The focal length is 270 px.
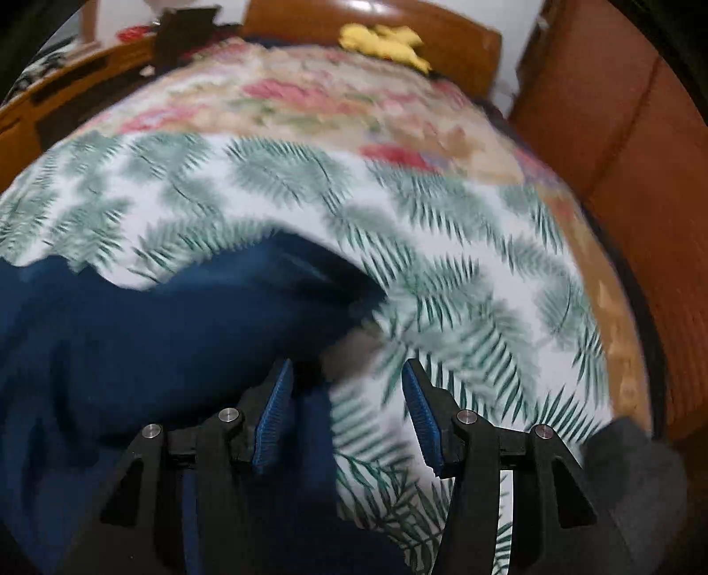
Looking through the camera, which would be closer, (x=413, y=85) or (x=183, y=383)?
(x=183, y=383)

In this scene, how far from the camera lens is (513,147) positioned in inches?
18.63

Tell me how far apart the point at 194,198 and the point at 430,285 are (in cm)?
25.7

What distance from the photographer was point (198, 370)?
0.380ft

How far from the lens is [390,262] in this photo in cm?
24.4

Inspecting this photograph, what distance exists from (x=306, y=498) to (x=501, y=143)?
686 millimetres

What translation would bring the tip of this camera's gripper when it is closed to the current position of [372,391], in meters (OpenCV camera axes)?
(0.016, 0.029, 0.044)

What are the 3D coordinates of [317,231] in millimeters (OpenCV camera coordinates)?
(-27, -59, 251)

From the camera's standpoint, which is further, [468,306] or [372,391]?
[468,306]

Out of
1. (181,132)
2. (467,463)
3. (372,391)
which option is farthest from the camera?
(181,132)

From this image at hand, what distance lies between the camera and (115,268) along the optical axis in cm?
18.2

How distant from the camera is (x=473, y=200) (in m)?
0.332

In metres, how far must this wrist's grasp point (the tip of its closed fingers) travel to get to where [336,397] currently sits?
0.048

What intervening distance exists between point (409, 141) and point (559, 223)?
0.960 feet

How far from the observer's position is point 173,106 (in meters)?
0.423

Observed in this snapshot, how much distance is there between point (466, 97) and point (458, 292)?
4.171 feet

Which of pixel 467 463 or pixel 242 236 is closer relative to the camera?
pixel 467 463

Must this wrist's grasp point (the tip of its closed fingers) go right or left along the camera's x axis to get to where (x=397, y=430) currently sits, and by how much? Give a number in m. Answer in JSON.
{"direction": "right", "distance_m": 0.032}

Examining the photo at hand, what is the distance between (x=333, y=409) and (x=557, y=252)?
0.324 metres

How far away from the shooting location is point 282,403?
96 millimetres

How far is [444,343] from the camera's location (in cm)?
20.2

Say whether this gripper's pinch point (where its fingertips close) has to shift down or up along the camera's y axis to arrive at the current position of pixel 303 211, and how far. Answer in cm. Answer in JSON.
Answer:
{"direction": "up", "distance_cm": 11.9}

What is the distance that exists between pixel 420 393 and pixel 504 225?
30.1 centimetres

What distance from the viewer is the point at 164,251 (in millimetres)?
204

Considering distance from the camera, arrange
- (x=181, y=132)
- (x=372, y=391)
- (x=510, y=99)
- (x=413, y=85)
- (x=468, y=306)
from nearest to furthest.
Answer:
(x=372, y=391)
(x=468, y=306)
(x=181, y=132)
(x=413, y=85)
(x=510, y=99)

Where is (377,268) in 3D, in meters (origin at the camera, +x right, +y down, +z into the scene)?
(0.027, -0.022, 0.237)

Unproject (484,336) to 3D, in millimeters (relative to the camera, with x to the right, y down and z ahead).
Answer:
(117, 36, 209)
